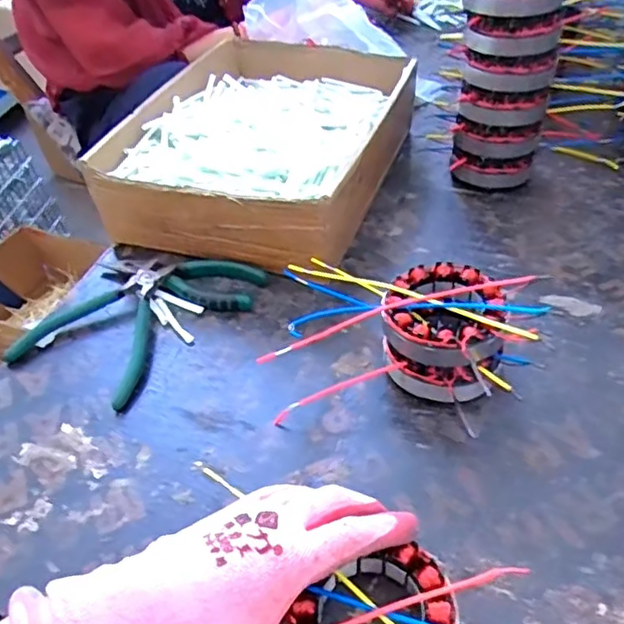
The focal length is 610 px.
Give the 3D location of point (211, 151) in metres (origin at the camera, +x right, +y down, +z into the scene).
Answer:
(-0.093, -0.148, 0.564)

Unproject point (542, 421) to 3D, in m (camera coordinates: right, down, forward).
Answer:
(0.161, 0.077, 0.428)

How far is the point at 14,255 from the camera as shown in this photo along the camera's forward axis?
46.38 inches

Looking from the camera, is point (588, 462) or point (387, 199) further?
point (387, 199)

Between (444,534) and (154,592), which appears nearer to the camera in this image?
(154,592)

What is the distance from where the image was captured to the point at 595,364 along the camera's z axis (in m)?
0.46

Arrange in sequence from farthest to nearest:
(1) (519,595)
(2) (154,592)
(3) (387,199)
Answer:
1. (3) (387,199)
2. (1) (519,595)
3. (2) (154,592)

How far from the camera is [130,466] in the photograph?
0.42 metres

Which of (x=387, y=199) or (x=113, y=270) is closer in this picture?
(x=113, y=270)

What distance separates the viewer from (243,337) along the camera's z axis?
50.3 centimetres

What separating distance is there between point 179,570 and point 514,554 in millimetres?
202

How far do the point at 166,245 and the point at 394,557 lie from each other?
381 mm

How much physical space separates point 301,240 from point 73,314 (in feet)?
0.69

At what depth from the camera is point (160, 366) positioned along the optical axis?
49.0 centimetres

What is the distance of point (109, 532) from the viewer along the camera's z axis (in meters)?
0.39

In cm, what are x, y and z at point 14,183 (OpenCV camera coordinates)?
(-59.8, -25.8, 123.2)

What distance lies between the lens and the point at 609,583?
345 mm

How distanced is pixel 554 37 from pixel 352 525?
18.58 inches

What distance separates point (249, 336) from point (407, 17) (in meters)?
0.73

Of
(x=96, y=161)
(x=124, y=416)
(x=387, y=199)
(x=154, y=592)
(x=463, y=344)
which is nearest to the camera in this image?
(x=154, y=592)

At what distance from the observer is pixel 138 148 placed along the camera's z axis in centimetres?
59.3

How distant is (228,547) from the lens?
0.29 m

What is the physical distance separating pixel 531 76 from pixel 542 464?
362 millimetres
